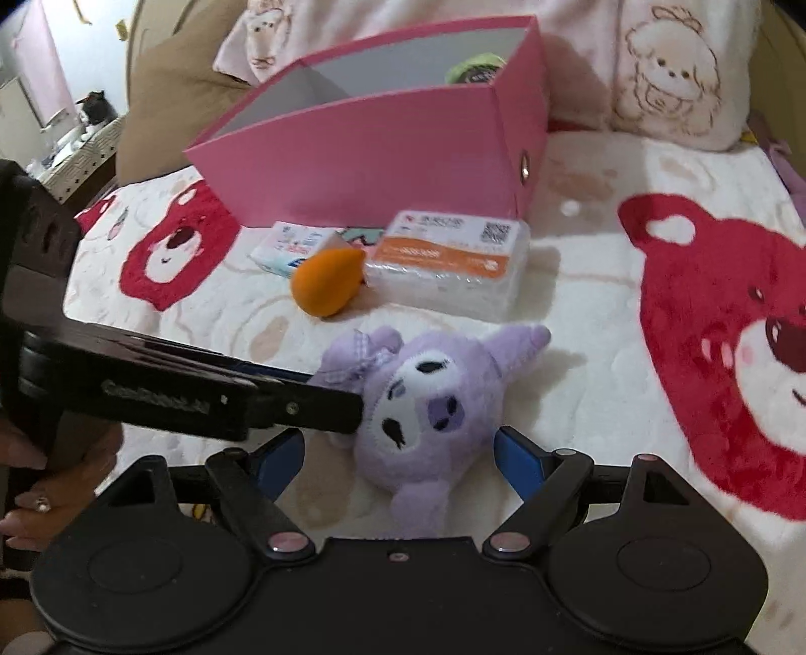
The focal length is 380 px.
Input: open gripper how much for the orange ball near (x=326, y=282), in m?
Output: 0.053 m.
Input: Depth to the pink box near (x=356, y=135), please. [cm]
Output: 20.4 cm.
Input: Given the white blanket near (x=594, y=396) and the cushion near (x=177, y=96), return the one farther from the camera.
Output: The cushion.
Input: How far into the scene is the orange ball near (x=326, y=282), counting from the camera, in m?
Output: 0.224 m.
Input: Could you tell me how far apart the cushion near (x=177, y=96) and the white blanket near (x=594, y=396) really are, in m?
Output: 0.748 m.
